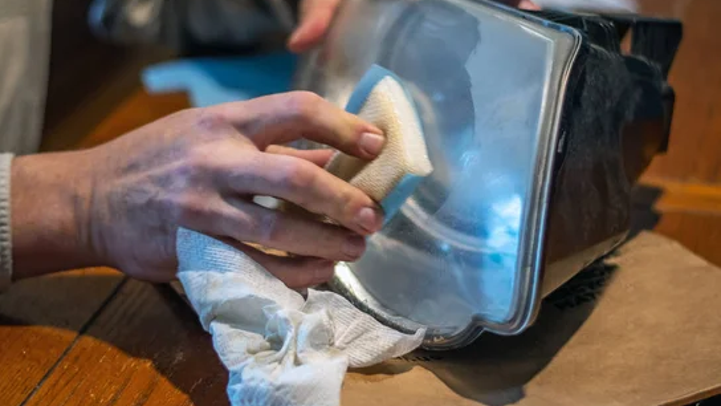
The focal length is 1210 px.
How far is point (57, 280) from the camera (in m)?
0.694
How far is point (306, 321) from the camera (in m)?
0.573
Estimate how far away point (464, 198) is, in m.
0.607
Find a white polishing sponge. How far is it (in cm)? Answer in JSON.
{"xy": [396, 147], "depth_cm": 59.6}
